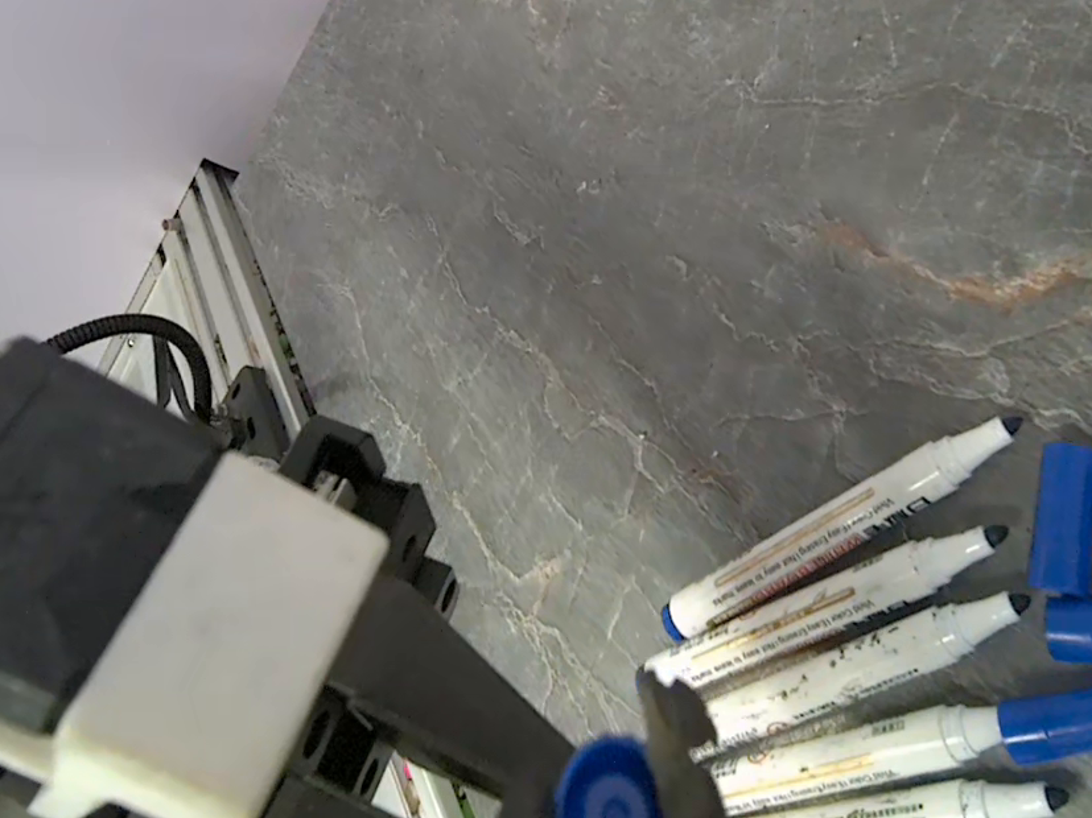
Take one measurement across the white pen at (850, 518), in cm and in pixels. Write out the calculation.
Actual size: about 12.3 cm
Opposite edges: (665, 628), (1019, 419)
Size in the image = sqrt((1019 - 665)^2 + (628 - 419)^2) = 411 px
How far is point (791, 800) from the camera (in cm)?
24.8
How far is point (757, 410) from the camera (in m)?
0.30
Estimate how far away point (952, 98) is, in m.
0.28
